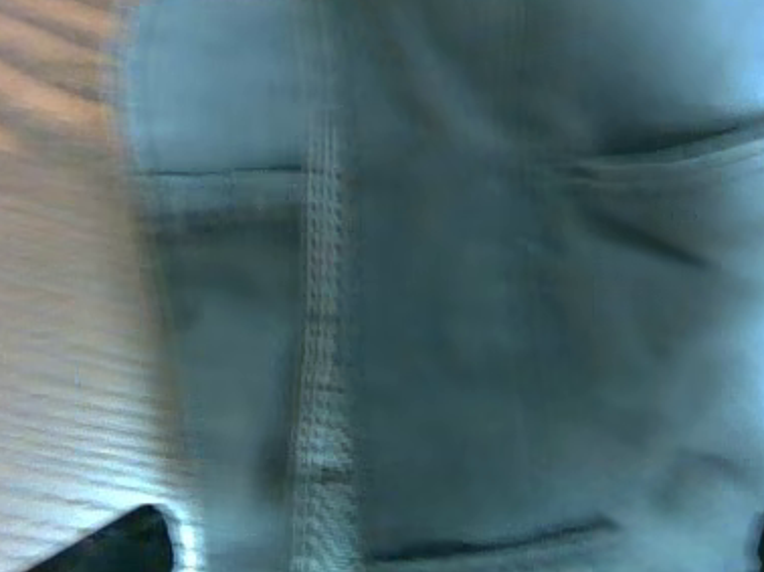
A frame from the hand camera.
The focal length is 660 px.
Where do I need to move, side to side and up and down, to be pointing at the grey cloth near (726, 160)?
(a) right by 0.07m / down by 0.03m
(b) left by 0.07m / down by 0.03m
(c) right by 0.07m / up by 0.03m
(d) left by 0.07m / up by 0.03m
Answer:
c
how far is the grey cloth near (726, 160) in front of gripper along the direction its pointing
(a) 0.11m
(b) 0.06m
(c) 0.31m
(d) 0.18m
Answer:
a
